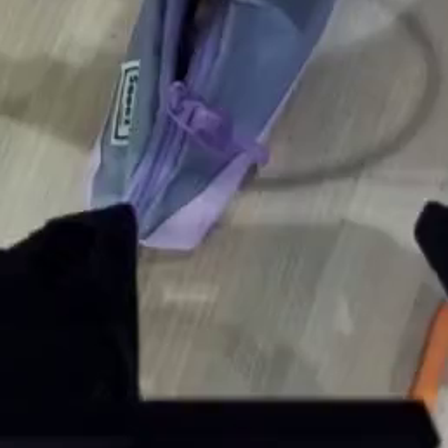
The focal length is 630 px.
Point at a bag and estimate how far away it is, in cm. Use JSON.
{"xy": [221, 40], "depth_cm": 25.6}
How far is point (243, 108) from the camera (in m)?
0.272
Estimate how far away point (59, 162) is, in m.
0.350
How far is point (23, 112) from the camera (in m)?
0.357
